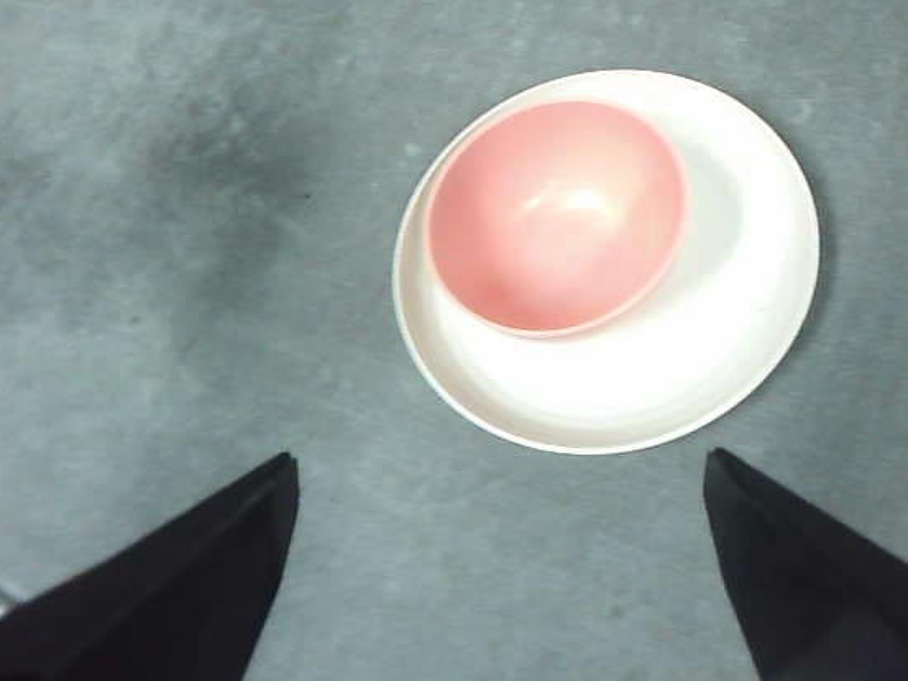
gripper opening for the bowl at x=554, y=215 - 0.12 meters
depth at the bowl at x=554, y=215 - 0.40 meters
